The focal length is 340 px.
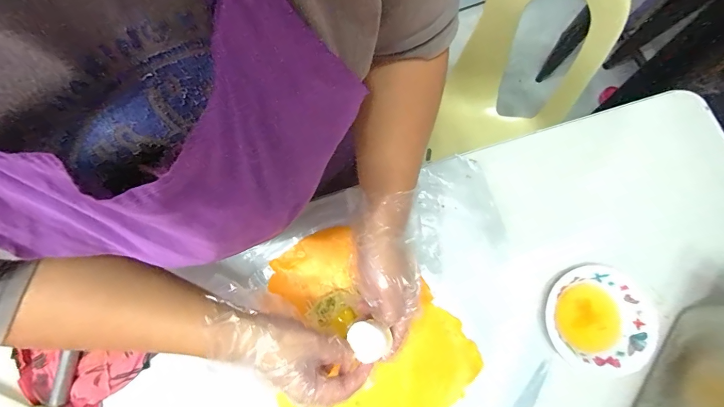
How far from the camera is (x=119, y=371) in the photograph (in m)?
0.431

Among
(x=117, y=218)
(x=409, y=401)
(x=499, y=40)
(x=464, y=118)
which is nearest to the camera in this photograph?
(x=117, y=218)

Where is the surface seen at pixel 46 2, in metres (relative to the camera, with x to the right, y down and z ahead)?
(-0.110, -0.070, 0.119)

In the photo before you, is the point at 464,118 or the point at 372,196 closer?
the point at 372,196

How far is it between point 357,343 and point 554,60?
1.348 metres

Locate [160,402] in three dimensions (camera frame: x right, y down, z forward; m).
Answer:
(-0.251, 0.247, 0.436)

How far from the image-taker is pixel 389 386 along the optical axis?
1.406 ft

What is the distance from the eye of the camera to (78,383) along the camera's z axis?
1.409 ft

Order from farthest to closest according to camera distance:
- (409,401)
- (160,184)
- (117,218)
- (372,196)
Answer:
(409,401) > (372,196) > (117,218) > (160,184)

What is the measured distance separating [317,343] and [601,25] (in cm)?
68.8

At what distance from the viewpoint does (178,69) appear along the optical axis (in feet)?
0.533

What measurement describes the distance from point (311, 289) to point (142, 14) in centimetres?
36.8

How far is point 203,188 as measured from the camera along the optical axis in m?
0.147

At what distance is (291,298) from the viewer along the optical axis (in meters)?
0.453

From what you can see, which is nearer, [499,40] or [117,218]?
[117,218]

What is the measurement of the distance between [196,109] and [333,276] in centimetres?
31.4

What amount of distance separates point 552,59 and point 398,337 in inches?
51.85

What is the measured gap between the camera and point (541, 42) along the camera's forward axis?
4.251 ft

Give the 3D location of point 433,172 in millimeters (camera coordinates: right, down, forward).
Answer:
(101, -44, 475)

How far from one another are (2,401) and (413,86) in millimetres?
768

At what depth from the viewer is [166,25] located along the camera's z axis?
0.477 feet

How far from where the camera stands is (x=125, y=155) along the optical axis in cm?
17.1

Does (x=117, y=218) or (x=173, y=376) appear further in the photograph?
(x=173, y=376)
